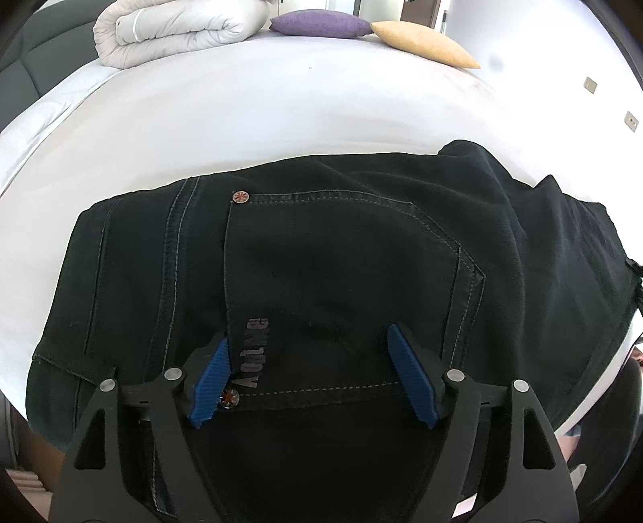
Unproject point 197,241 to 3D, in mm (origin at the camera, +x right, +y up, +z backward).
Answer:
(-72, 12, -138)

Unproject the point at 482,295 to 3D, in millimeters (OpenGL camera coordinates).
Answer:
(112, -23, -138)

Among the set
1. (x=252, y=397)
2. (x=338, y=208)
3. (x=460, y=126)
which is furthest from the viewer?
(x=460, y=126)

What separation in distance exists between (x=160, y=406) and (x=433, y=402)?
0.09m

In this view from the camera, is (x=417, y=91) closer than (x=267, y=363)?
No

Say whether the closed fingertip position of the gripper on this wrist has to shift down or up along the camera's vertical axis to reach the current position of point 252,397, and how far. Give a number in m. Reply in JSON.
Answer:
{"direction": "down", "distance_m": 0.032}

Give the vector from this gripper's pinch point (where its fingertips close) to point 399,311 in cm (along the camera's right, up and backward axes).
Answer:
(4.7, 0.6, -0.1)

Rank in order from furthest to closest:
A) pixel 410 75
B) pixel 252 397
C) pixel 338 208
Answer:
1. pixel 410 75
2. pixel 338 208
3. pixel 252 397

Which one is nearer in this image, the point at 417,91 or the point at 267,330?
the point at 267,330

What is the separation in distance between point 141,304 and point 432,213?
0.651 feet

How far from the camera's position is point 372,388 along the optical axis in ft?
0.37

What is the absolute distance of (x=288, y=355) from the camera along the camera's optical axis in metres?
0.12

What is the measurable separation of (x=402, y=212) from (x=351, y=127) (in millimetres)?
208

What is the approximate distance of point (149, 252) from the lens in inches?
5.04

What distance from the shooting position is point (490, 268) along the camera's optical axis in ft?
0.47

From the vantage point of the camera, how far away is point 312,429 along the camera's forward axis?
0.339 ft

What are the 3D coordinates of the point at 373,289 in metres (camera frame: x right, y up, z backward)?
(0.031, -0.015, -0.132)

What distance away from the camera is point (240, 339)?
0.12m

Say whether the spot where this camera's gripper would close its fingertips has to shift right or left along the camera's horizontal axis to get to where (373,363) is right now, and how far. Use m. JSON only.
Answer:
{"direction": "right", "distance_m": 0.030}

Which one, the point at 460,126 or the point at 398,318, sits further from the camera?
the point at 460,126

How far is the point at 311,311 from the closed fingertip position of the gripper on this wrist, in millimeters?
10

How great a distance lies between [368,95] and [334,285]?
38.3cm

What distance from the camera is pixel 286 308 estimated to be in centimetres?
12.4

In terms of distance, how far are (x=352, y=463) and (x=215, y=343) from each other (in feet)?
0.30

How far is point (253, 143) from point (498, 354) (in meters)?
0.31

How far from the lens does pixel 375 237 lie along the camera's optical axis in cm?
13.9

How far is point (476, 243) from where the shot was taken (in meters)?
0.15
